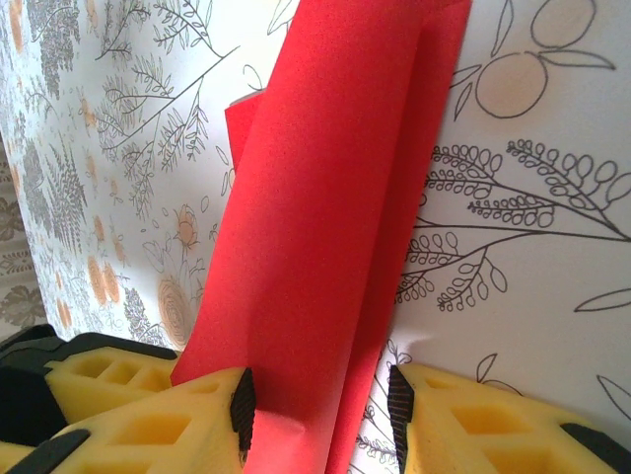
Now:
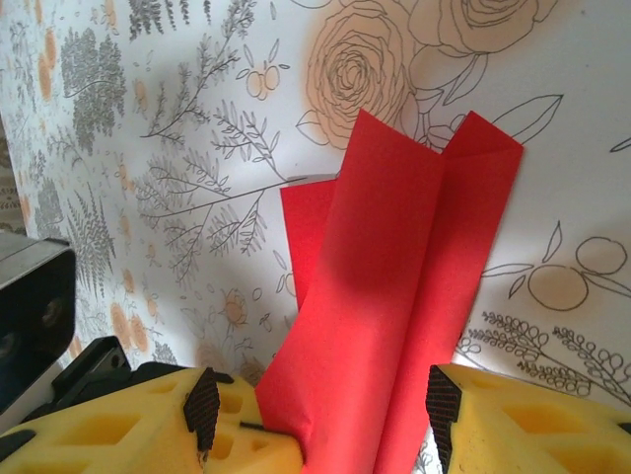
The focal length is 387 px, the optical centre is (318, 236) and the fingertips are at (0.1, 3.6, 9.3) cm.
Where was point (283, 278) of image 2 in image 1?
[226, 176]
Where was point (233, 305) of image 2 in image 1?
[185, 225]
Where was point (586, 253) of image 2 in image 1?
[543, 23]
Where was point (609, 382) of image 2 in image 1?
[577, 198]
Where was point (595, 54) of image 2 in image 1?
out of view
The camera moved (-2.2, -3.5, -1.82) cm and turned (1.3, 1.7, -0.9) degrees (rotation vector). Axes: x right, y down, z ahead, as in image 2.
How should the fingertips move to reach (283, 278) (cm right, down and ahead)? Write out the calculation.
Same point in image 1: (226, 176)
Lens distortion: small
With the camera's turn undone = (226, 176) rotated by (-1.3, -1.7, 0.9) degrees = (215, 183)
Disparity in y = 183 - 278 = -95 px
Pixels from centre = 183 - 236 = -53 px
Depth = (focal length * move down - pixels from centre * move ahead) / disparity = (387 * (-3.5) - (-53) * (-1.82)) / (-95) = (-1354.5 - 96.46) / (-95) = -1450.96 / (-95) = 15.3 cm
Right of the camera = (x - centre x) * depth / focal length = (283 - 318) * 15.3 / 387 = -1.4 cm
Down from the camera = (y - centre y) * depth / focal length = (278 - 236) * 15.3 / 387 = 1.7 cm
From the fingertips = (right, down, depth) - fingertips = (-1.4, 1.7, 15.3) - (0.1, 3.6, 9.3) = (-1.5, -1.9, 6.0) cm
Between the fingers? no
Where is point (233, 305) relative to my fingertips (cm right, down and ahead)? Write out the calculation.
Same point in image 1: (185, 225)
Lens distortion: small
With the camera's turn undone = (185, 225) rotated by (-1.3, -1.7, 0.9) degrees = (172, 232)
Disparity in y = 232 - 305 = -73 px
Pixels from centre = 232 - 236 = -4 px
Depth = (focal length * move down - pixels from centre * move ahead) / disparity = (387 * (-3.5) - (-4) * (-1.82)) / (-73) = (-1354.5 - 7.28) / (-73) = -1361.78 / (-73) = 18.7 cm
Right of the camera = (x - centre x) * depth / focal length = (233 - 318) * 18.7 / 387 = -4.1 cm
Down from the camera = (y - centre y) * depth / focal length = (305 - 236) * 18.7 / 387 = 3.3 cm
From the fingertips = (right, down, depth) - fingertips = (-4.1, 3.3, 18.7) - (0.1, 3.6, 9.3) = (-4.2, -0.3, 9.4) cm
Between the fingers? no
